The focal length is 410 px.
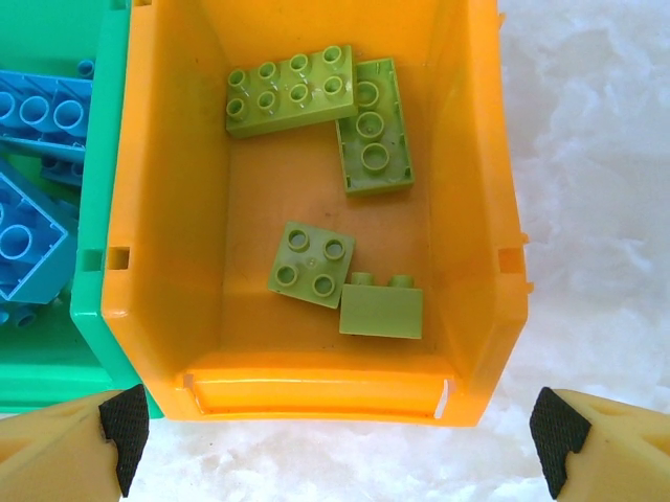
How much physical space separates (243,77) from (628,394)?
22.6 centimetres

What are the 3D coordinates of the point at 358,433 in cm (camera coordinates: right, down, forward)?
(1.1, 8.0, 18.5)

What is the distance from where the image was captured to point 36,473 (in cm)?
6.3

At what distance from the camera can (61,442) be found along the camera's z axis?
0.068 meters

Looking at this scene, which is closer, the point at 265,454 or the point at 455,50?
the point at 455,50

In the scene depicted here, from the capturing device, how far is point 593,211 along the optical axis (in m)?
0.193

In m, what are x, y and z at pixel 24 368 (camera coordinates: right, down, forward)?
(-0.118, 0.043, 0.155)

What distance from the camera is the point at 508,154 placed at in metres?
0.121

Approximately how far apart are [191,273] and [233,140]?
81 millimetres

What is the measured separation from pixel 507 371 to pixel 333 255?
94 mm

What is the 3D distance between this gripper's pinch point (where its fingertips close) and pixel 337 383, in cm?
5.1

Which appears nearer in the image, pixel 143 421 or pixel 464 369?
pixel 143 421

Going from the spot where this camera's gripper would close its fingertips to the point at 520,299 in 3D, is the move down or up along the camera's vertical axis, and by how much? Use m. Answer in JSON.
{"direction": "up", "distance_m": 0.023}

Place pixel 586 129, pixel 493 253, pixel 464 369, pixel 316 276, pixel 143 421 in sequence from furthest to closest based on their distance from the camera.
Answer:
pixel 586 129, pixel 316 276, pixel 464 369, pixel 493 253, pixel 143 421

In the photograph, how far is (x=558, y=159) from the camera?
19.8cm

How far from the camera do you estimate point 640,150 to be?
0.196 meters

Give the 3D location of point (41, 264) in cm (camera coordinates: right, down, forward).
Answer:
(-10.4, 0.3, 14.5)

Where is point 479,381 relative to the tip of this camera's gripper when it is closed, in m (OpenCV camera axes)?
(0.047, 0.006, 0.040)

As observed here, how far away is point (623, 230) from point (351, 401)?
150 mm

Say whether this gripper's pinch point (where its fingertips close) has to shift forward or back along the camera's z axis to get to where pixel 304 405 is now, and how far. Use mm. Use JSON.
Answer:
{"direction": "forward", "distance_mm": 57}

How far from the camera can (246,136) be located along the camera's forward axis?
0.665 feet

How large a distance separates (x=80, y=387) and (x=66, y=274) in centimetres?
4.3

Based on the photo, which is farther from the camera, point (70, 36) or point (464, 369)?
point (70, 36)

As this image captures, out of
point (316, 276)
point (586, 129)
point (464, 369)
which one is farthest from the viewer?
point (586, 129)

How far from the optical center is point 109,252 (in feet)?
0.399

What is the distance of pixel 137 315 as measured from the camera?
122 millimetres

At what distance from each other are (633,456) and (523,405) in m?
0.130
